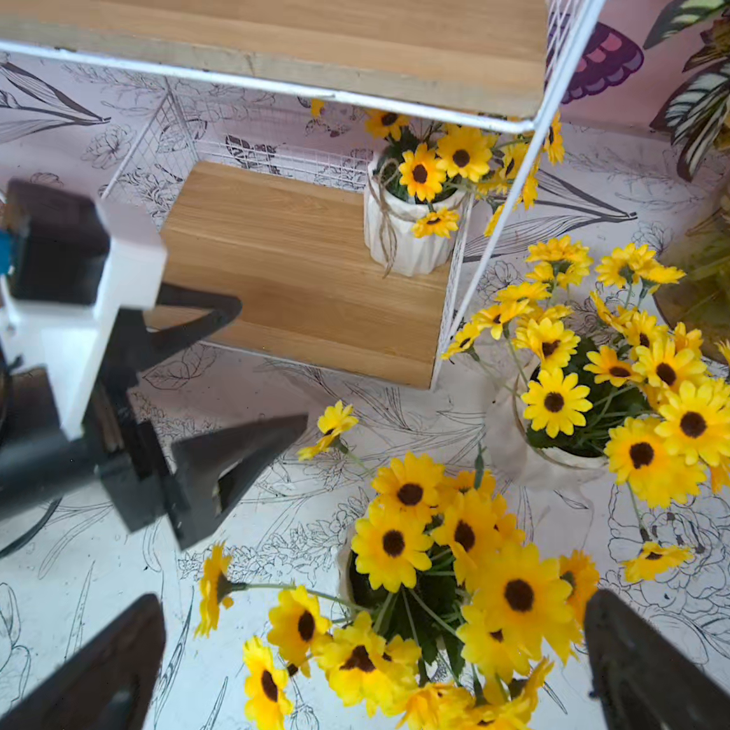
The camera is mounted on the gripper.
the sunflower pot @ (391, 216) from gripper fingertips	31.7 cm.
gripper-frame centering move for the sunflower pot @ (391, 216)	1.1 cm right and 3.8 cm up.
